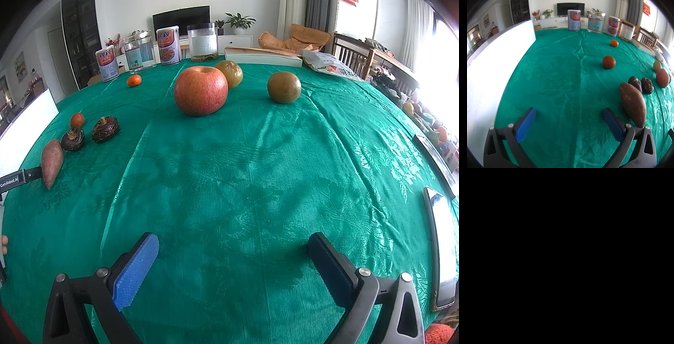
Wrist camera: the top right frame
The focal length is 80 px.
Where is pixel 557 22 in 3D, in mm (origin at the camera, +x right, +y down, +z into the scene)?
(-385, -1983, 1922)

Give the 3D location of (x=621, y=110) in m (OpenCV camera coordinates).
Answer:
(0.086, 0.042, 0.108)

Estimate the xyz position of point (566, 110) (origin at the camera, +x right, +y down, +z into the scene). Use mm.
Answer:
(-4, 36, 113)

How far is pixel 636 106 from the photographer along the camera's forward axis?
0.08 meters

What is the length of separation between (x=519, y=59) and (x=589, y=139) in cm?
24.4

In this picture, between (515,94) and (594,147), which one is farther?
(515,94)

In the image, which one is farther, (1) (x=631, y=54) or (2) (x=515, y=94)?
(1) (x=631, y=54)

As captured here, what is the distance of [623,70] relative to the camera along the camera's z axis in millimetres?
167

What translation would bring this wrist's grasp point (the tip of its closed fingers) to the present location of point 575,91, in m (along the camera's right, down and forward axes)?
(0.010, -0.026, 0.001)

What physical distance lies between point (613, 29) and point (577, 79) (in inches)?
15.14

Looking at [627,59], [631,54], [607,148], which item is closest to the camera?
[607,148]

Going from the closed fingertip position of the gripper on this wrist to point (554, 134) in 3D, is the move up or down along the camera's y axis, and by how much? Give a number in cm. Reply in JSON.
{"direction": "down", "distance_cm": 3.1}

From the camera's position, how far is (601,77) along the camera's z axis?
0.492ft

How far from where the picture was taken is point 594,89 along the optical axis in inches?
5.27

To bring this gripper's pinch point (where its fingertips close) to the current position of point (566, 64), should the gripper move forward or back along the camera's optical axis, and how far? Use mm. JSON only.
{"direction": "forward", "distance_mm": 41}

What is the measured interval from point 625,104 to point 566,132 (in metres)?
0.09

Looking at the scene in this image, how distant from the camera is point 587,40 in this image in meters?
0.26

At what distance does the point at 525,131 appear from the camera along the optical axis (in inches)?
2.71

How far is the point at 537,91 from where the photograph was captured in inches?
5.19

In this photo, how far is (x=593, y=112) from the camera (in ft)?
0.36

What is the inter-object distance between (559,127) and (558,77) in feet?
0.29

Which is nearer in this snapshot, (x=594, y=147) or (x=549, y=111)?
(x=594, y=147)

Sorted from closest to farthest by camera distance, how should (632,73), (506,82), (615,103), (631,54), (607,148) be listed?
1. (607,148)
2. (615,103)
3. (506,82)
4. (632,73)
5. (631,54)

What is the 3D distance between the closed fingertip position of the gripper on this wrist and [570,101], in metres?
0.01

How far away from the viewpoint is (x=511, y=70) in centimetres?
15.7

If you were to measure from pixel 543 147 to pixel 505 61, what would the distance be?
182 mm

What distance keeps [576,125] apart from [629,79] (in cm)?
12.6
